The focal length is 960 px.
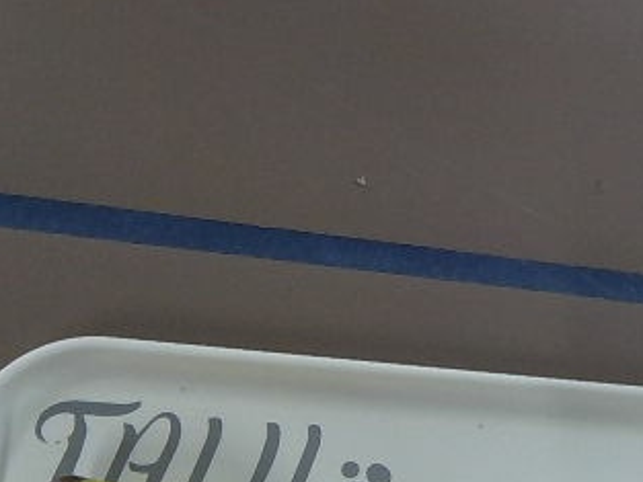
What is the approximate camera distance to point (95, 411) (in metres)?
0.279

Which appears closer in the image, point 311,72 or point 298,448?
point 298,448

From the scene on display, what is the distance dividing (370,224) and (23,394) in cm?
10.9

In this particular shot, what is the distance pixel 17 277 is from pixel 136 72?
0.229 feet

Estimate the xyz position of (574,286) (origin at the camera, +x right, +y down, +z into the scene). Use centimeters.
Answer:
(8.1, 1.4, 29.9)

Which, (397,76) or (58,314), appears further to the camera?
(397,76)

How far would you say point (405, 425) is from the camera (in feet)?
0.935

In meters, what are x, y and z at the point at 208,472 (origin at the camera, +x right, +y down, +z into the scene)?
(-0.032, 0.066, 0.278)

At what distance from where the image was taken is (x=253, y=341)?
288mm

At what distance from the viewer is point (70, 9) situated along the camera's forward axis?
302 millimetres

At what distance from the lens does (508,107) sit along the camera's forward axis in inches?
12.12

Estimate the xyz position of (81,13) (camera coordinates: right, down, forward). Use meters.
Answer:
(-0.071, -0.068, 0.302)

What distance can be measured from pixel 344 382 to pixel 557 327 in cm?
7.1

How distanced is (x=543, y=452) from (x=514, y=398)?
0.062 feet

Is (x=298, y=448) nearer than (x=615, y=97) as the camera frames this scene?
Yes

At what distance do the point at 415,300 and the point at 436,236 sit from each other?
0.021m

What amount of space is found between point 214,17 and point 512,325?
13.3cm

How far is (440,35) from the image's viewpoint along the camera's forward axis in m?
0.310

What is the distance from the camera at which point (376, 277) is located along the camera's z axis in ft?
0.966

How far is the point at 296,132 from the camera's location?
0.986 feet

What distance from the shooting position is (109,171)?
29.4 centimetres
